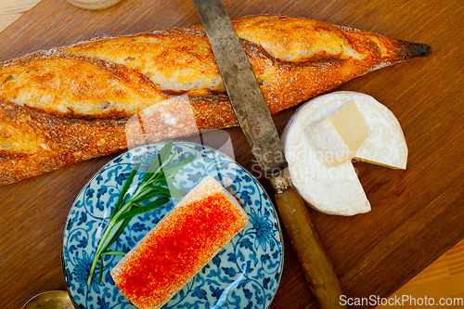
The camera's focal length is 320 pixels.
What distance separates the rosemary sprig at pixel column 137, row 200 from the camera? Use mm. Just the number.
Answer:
276
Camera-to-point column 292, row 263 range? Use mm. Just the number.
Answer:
311
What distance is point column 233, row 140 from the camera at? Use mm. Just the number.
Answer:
309
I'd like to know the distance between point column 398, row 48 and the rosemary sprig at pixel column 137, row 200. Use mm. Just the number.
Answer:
274
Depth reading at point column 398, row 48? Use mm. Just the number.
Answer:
292
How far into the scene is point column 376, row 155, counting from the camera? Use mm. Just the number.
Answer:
291
